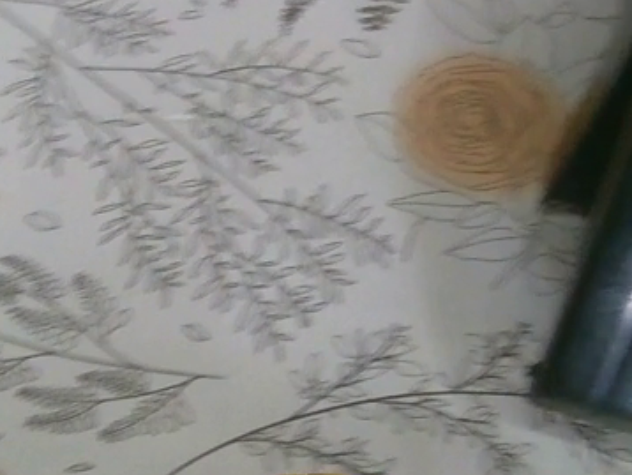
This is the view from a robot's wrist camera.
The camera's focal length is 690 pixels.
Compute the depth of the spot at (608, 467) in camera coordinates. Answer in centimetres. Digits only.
13.6
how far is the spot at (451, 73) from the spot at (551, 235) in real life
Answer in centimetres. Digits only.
4.9
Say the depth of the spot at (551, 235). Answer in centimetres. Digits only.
15.6
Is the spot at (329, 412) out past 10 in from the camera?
No
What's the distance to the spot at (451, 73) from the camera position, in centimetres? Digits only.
17.5
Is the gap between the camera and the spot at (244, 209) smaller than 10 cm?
No
